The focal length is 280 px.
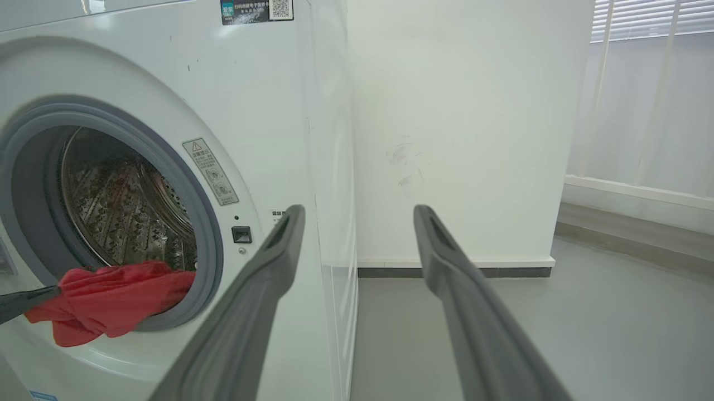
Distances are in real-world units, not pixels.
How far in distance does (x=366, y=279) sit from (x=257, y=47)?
91.1cm

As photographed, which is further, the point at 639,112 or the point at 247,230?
the point at 639,112

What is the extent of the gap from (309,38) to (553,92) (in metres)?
0.819

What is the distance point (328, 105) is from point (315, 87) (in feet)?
0.365

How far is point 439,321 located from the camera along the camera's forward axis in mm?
818

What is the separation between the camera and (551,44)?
736 mm

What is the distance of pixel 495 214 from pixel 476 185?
0.400 feet

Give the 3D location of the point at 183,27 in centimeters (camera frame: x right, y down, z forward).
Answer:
(-15.9, -15.9, 24.8)

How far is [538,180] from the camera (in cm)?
86.2

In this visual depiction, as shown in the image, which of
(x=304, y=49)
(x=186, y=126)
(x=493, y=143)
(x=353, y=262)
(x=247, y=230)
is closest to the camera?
(x=304, y=49)

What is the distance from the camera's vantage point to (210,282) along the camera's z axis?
364 mm

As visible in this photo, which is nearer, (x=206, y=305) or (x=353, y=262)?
(x=206, y=305)

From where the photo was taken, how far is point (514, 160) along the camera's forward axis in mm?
852

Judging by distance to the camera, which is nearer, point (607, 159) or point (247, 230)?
point (247, 230)

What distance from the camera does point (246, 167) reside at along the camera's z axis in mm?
286

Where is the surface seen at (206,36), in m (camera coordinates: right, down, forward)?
(-0.138, -0.150, 0.249)

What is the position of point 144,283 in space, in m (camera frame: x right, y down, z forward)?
(-0.299, 0.122, 0.380)

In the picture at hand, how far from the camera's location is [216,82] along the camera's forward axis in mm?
262

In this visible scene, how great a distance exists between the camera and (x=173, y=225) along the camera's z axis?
0.740m

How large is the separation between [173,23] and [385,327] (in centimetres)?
82.6

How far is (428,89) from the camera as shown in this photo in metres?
0.816

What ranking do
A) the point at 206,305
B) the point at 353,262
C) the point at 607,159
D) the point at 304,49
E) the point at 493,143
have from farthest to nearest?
the point at 607,159 > the point at 493,143 > the point at 353,262 > the point at 206,305 > the point at 304,49

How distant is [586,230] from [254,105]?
1476 millimetres
